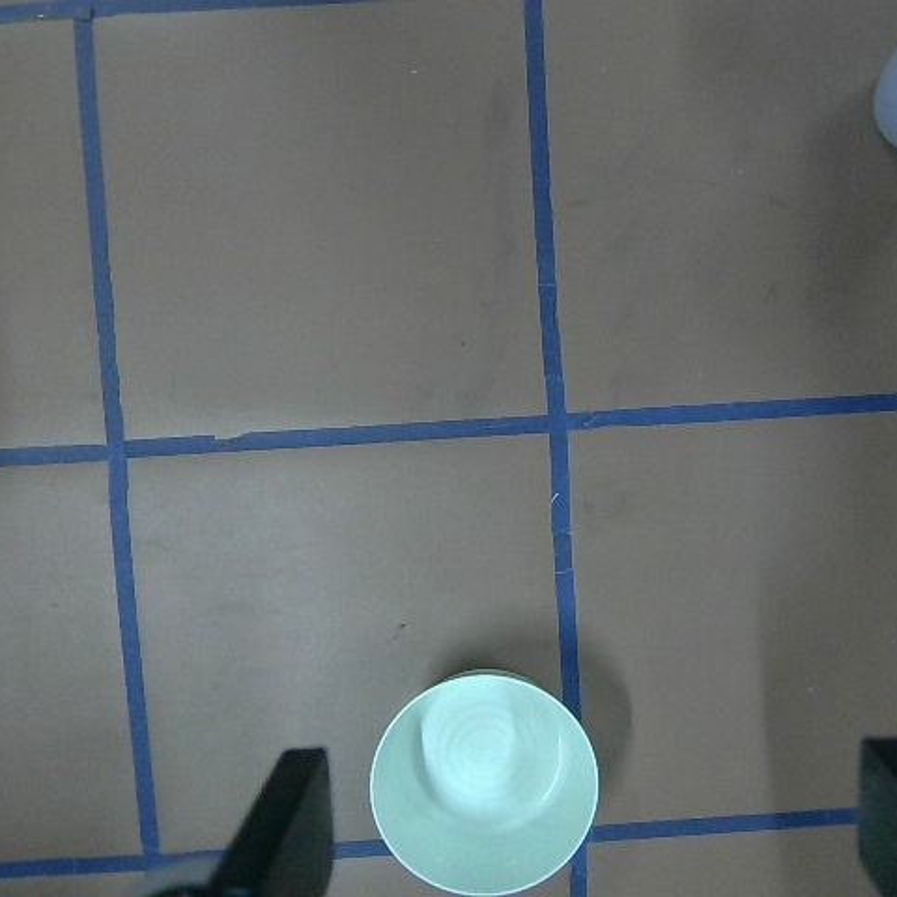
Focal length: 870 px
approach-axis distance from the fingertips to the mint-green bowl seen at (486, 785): 32.2 centimeters
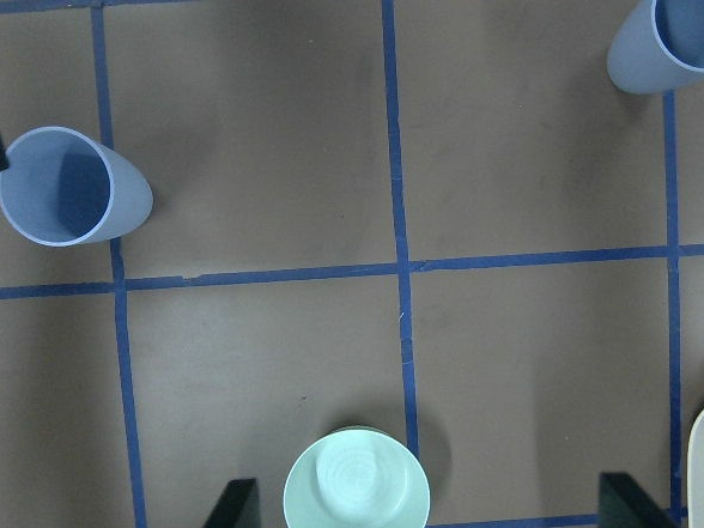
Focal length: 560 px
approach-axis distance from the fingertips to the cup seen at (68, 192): 29.8 centimeters
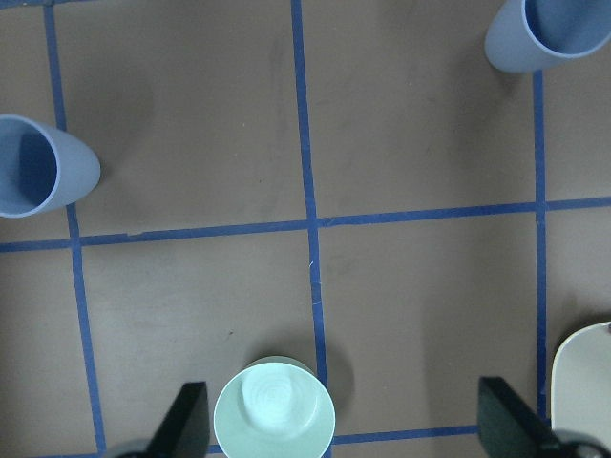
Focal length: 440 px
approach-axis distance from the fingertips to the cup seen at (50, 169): 29.1 centimeters
